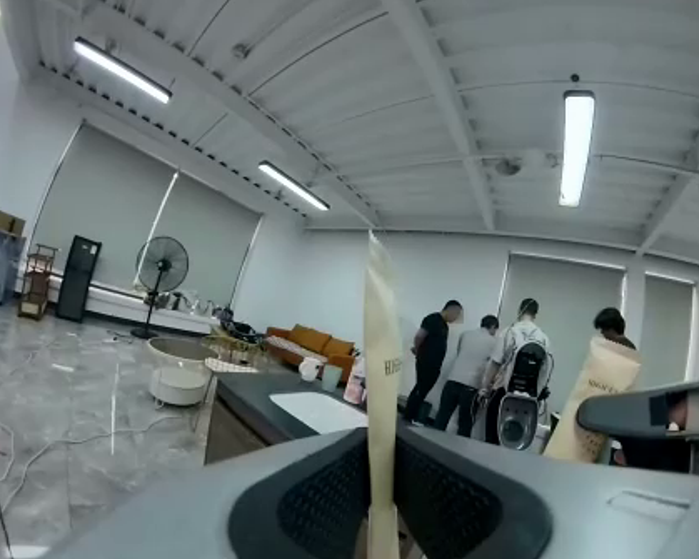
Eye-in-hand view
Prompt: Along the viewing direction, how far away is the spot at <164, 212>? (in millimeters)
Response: 3778mm

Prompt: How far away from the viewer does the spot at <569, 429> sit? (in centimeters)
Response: 12.9cm

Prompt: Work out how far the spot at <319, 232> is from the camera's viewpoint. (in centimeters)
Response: 557.4cm

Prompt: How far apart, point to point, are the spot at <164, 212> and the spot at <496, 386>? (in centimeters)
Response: 518.8cm

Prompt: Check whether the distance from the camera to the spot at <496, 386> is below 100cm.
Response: No

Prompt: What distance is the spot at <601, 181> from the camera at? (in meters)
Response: 1.664m

